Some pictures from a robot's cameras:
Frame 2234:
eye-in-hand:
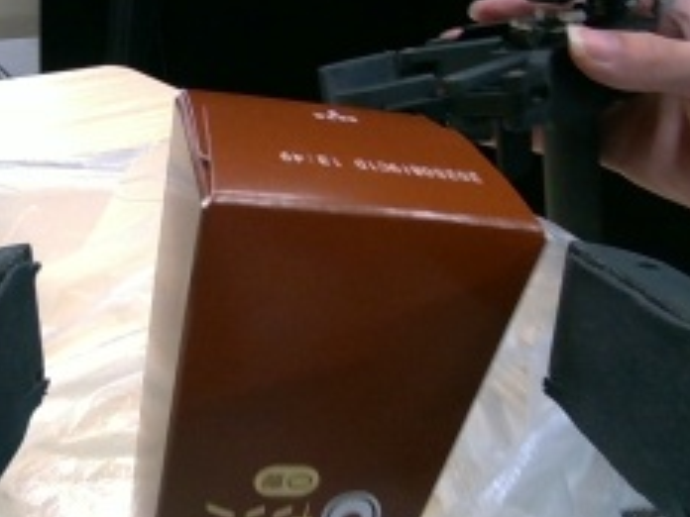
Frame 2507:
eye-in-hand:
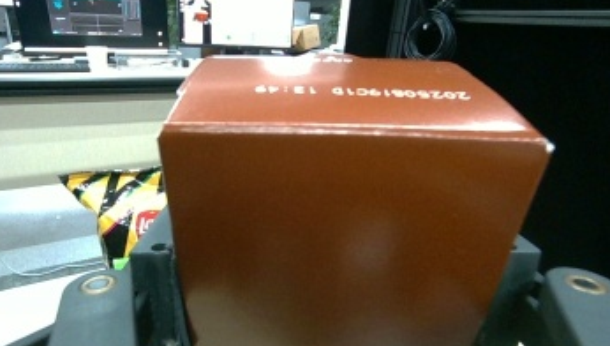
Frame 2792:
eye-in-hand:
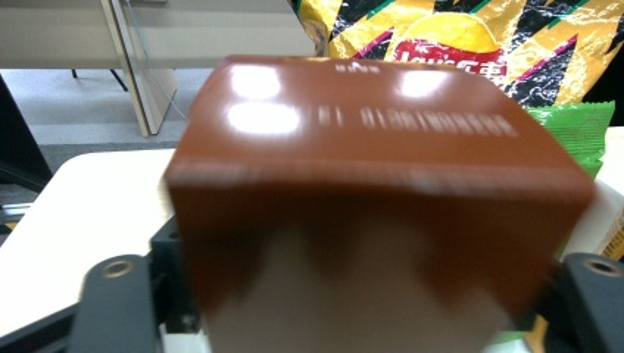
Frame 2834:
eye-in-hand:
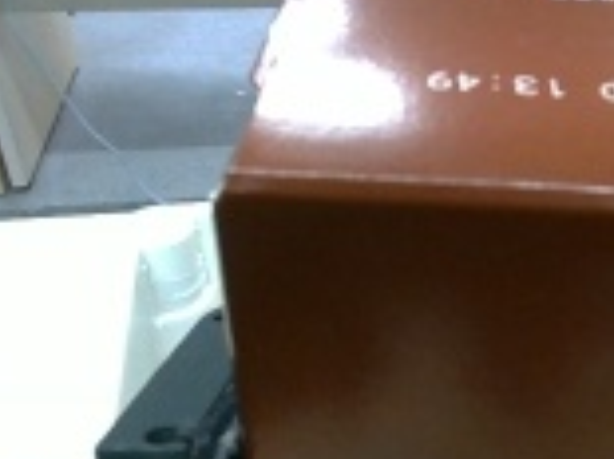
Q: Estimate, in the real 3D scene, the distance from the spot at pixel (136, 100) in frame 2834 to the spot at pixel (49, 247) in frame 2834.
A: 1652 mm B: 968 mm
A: A
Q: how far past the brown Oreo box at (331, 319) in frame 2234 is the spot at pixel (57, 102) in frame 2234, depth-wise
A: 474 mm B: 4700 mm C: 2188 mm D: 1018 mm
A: A
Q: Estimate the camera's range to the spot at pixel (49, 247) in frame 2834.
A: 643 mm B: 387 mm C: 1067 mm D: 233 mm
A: B
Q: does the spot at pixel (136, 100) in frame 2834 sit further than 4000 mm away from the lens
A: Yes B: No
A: B
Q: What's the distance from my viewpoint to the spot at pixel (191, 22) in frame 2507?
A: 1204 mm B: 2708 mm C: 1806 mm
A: C
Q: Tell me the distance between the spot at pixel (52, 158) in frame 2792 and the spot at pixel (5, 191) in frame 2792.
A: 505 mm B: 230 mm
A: B
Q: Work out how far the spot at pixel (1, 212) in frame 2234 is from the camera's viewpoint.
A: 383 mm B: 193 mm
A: B
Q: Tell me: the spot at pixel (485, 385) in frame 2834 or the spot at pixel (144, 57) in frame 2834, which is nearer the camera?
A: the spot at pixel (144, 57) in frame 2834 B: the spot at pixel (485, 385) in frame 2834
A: B
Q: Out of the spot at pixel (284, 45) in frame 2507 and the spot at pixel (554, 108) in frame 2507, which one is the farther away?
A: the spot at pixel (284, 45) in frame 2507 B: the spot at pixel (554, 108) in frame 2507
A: A
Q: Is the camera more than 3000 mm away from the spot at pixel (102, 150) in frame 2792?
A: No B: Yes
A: A
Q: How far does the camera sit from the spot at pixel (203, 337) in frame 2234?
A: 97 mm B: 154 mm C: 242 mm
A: A
